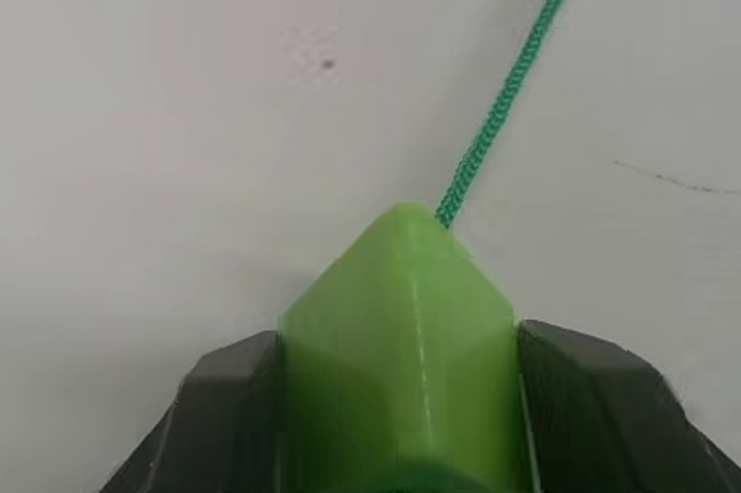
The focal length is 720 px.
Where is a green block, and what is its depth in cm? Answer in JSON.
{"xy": [403, 399], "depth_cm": 7.6}
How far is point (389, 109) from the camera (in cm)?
12.0
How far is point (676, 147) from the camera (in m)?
0.112
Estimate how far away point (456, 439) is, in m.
0.077
